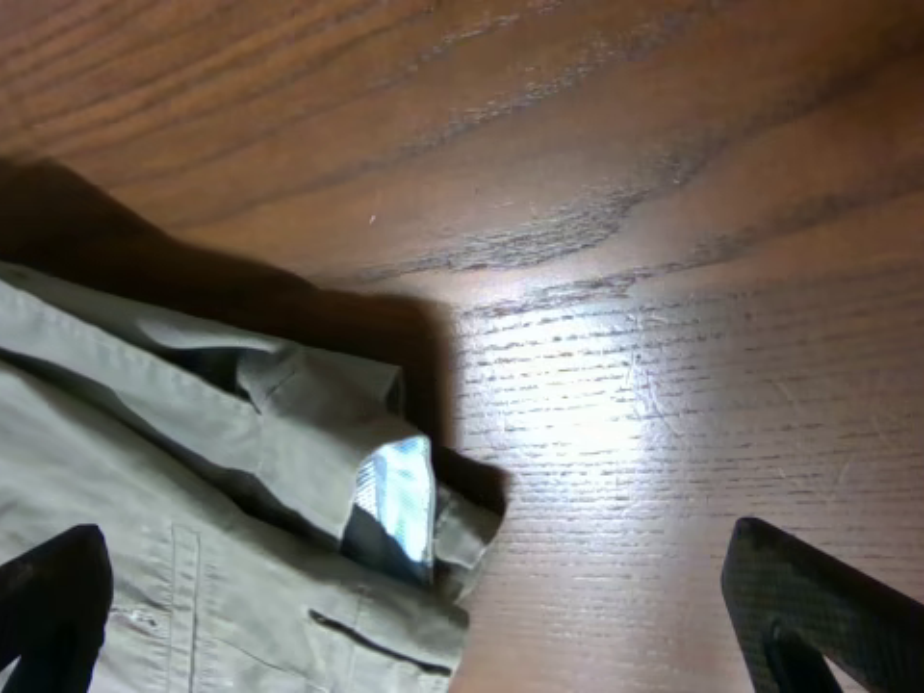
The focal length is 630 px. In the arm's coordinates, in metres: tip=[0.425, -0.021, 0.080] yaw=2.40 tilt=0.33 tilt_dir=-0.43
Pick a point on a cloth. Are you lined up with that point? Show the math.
Cloth: pixel (43, 407)
Spot straight below the gripper: (520, 310)
Offset right in the picture ≈ -0.154 m
Offset up in the picture ≈ -0.048 m
Picture right, in the arm's axes = (cos(yaw), sin(yaw)) = (cos(2.40), sin(2.40)) = (-0.737, 0.675)
Picture up, in the arm's axes = (-sin(yaw), cos(yaw)) = (-0.675, -0.737)
Move = offset right × picture right + offset up × picture up = -0.154 × (-0.737, 0.675) + (-0.048) × (-0.675, -0.737) = (0.146, -0.069) m
Target = tip + move = (0.425, -0.021) + (0.146, -0.069) = (0.571, -0.090) m
Distance to move = √(0.146² + (-0.069)²) = 0.161 m
Lined up (within 0.02 m)? 0.161 ≥ 0.02, so no
